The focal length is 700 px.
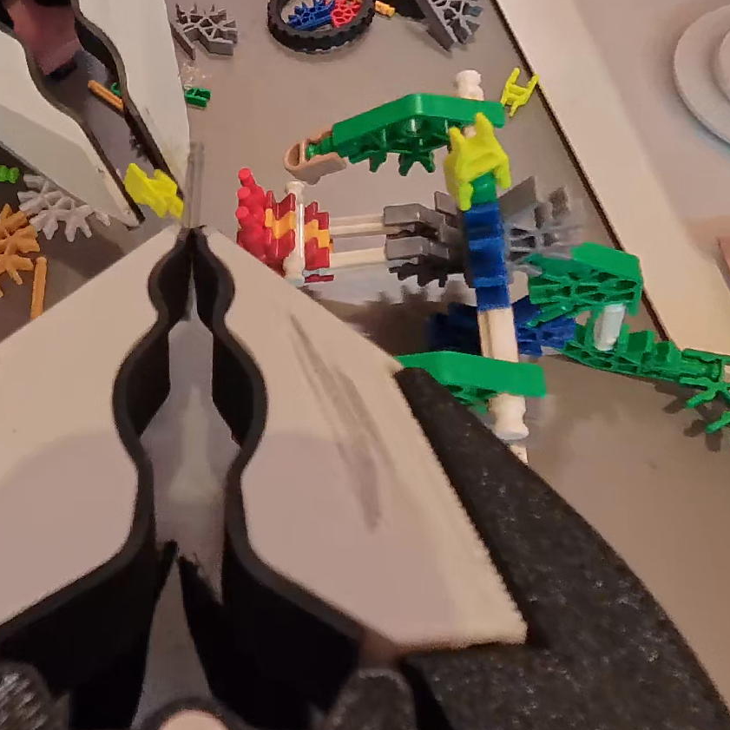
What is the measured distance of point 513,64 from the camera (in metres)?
0.284

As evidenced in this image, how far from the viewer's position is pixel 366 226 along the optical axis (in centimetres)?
19.4

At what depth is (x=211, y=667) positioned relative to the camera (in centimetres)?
17.9

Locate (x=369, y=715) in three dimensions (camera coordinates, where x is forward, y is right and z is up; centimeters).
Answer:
(6.1, -0.1, -2.8)

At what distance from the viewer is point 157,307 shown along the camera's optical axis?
10.4 cm

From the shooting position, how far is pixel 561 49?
0.285m

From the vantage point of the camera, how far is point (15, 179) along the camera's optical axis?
0.233 metres

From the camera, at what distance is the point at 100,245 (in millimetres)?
227

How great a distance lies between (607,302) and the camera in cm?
18.5

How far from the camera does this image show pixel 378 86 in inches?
10.70
